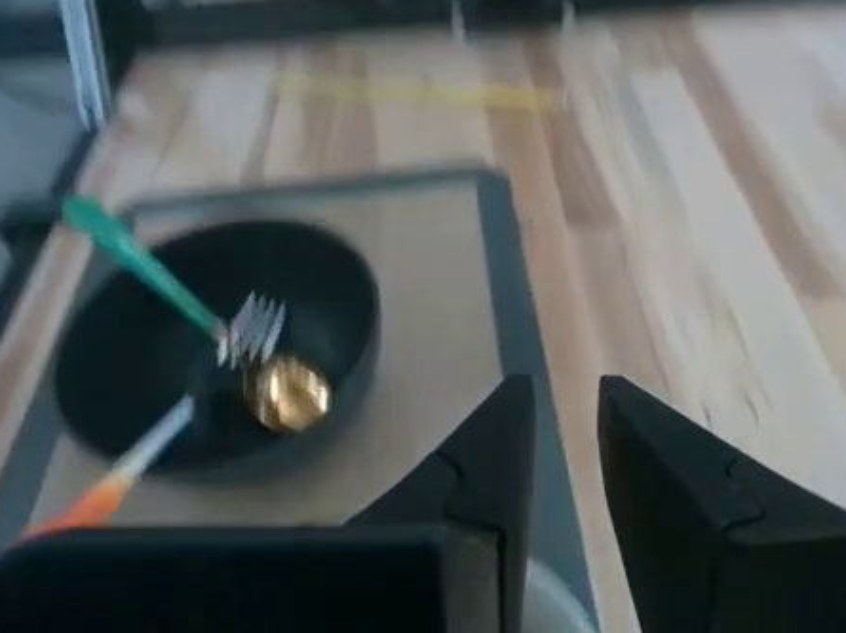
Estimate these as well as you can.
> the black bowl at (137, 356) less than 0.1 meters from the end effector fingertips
No.
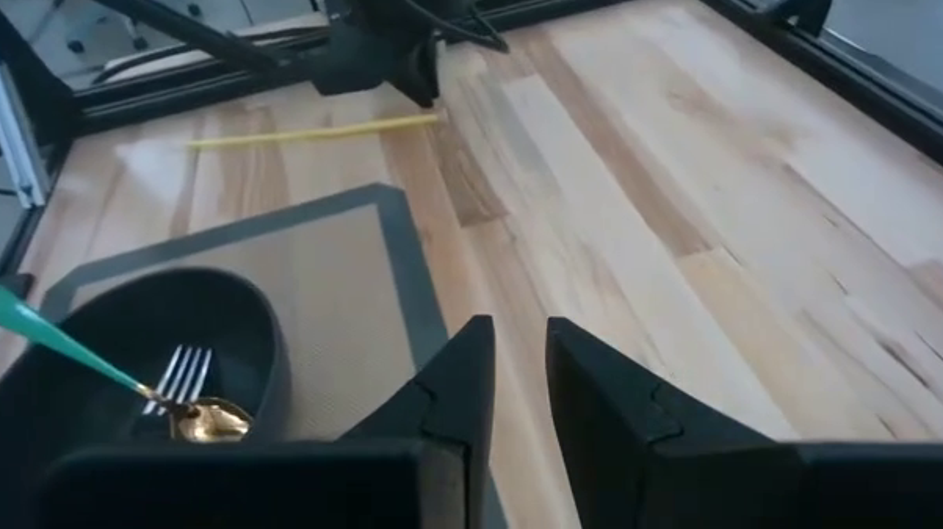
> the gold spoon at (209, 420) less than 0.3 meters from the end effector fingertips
Yes.
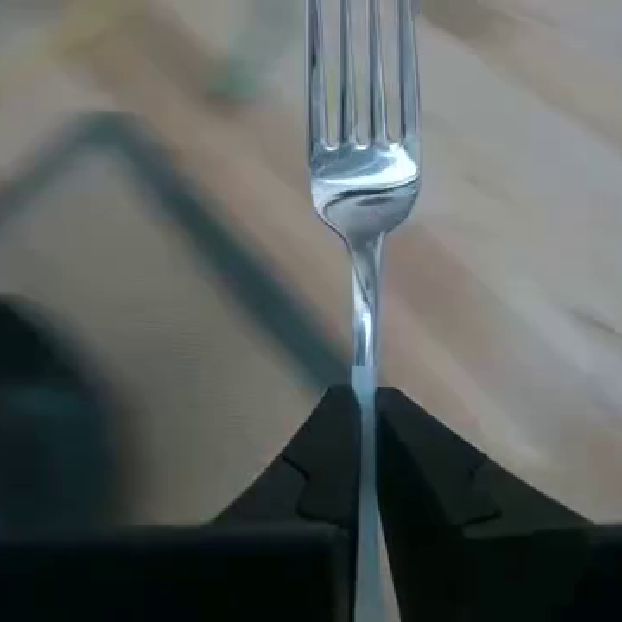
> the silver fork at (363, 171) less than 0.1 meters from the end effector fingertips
Yes.
